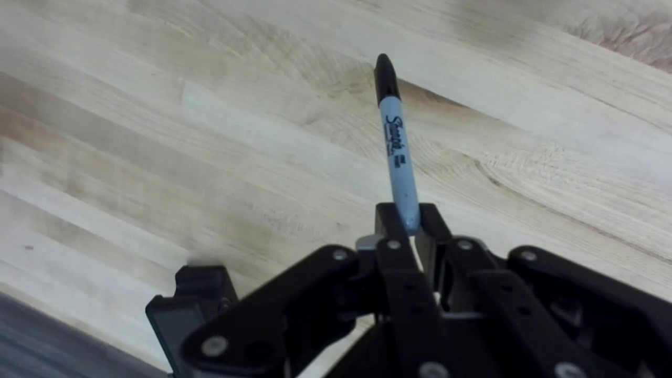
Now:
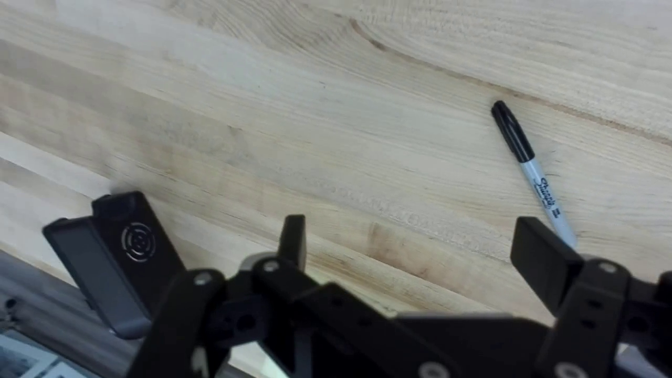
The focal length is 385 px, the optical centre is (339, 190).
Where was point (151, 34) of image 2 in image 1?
[279, 140]
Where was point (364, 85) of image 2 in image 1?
[476, 209]
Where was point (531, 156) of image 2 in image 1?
hidden
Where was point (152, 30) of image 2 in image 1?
[282, 137]
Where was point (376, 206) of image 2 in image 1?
hidden
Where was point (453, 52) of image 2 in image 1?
[556, 196]
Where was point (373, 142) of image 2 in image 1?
hidden
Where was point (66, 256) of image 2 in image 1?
[167, 336]
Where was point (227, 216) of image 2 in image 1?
hidden
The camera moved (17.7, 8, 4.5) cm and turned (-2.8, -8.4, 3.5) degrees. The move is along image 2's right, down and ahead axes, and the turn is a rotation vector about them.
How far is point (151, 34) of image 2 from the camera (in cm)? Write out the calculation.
In image 1: (279, 140)
Lens distortion: small
With the camera's turn undone = (279, 140) rotated by (2.8, 8.4, -3.5) degrees = (332, 123)
Disparity in x = 332 − 151 = 181 px
Pixels from centre = 332 − 339 = -7 px
Depth = (focal length × move right − pixels from centre × move ahead) ÷ disparity = (385 × 17.7 − (-7) × 4.5) ÷ 181 = (6814.5 − (-31.5)) ÷ 181 = 6846 ÷ 181 = 37.8 cm
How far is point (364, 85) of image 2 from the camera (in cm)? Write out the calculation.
In image 1: (476, 209)
Lens distortion: small
With the camera's turn undone = (476, 209) rotated by (2.8, 8.4, -3.5) degrees = (544, 180)
Disparity in x = 544 − 364 = 180 px
Pixels from centre = 544 − 339 = 205 px
Depth = (focal length × move right − pixels from centre × move ahead) ÷ disparity = (385 × 17.7 − 205 × 4.5) ÷ 180 = (6814.5 − 922.5) ÷ 180 = 5892 ÷ 180 = 32.7 cm
